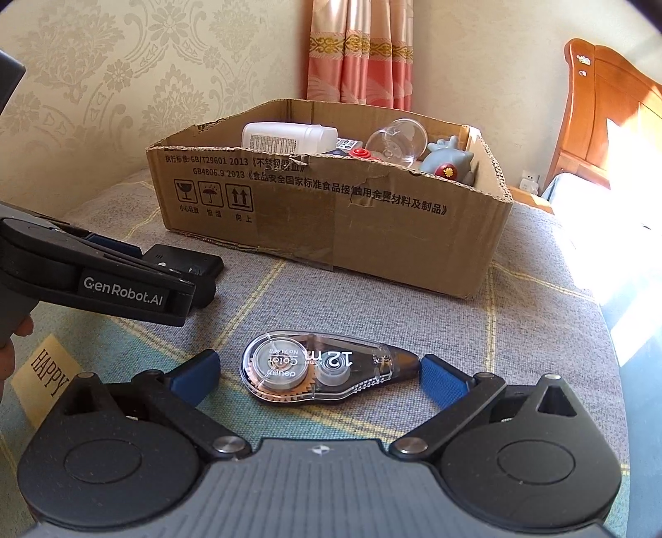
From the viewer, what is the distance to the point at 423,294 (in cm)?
19.3

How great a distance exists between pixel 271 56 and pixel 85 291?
2.356ft

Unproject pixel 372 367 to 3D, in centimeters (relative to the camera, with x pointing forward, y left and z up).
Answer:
(13.2, -2.3, -3.7)

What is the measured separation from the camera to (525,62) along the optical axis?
0.80 m

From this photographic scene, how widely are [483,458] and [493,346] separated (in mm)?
135

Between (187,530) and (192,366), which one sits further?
(192,366)

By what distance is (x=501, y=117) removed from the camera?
101.0 cm

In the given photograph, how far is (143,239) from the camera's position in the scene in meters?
0.23

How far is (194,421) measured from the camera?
0.206 ft

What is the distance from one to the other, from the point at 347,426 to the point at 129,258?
0.12 metres

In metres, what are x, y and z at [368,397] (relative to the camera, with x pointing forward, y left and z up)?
(0.138, -0.023, -0.054)

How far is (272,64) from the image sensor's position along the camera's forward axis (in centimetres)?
58.7

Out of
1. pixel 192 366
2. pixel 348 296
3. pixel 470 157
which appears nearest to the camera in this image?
pixel 192 366

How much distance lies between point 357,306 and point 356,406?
0.215 ft

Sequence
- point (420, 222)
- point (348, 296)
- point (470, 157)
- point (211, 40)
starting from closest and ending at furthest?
point (420, 222)
point (348, 296)
point (470, 157)
point (211, 40)

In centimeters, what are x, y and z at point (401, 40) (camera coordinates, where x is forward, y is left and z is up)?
(75.2, -26.9, 80.0)

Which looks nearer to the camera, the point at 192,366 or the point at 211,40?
the point at 192,366

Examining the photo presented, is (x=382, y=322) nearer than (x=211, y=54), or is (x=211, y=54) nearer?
(x=382, y=322)

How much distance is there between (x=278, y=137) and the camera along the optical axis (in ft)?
0.87

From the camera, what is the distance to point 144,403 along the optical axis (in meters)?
0.07

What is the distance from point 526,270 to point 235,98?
58.5cm

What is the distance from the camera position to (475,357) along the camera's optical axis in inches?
6.18

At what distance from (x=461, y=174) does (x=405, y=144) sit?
66 mm
